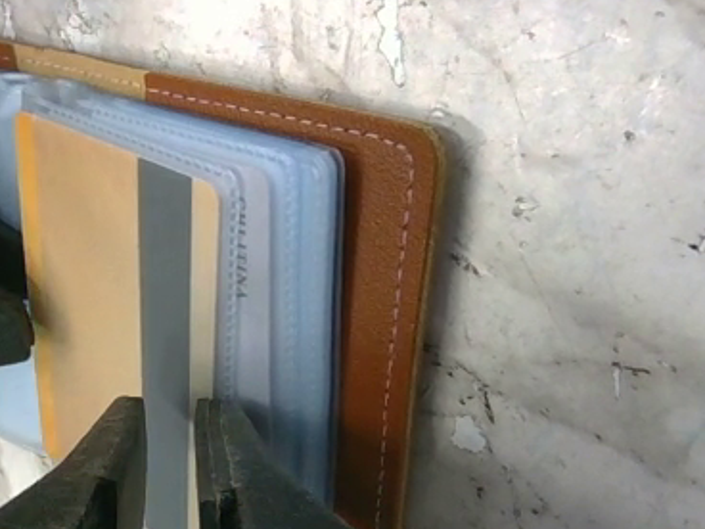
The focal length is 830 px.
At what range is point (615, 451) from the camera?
0.383 feet

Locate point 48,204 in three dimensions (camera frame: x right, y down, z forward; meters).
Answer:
(-0.058, -0.012, 0.154)

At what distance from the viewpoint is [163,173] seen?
0.133 m

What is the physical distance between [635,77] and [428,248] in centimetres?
3.4

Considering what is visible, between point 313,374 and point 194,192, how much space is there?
0.035 m

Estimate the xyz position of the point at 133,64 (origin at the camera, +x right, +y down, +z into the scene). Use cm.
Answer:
(-4.1, -3.7, 15.1)

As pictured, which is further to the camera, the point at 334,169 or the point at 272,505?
the point at 334,169

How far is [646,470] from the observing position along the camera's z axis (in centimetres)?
11.5

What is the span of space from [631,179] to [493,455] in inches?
1.82

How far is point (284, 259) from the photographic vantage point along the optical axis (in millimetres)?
128

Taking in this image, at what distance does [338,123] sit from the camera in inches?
4.83

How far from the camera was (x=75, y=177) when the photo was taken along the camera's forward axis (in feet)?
0.480

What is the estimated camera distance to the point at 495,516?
13.1cm

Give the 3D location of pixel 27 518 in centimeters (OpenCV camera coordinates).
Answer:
(-3.5, 2.7, 8.3)

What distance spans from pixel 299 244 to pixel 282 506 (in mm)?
46

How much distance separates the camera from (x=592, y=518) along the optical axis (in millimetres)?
121

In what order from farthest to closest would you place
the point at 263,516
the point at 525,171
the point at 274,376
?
the point at 274,376, the point at 525,171, the point at 263,516

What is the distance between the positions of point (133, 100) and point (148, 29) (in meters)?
0.013

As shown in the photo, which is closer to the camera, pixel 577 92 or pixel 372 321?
pixel 577 92

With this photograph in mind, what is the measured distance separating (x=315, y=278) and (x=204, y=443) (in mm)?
31

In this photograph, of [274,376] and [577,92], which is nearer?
[577,92]

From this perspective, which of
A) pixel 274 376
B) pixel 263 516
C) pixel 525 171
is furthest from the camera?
pixel 274 376

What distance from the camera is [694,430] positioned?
110 millimetres
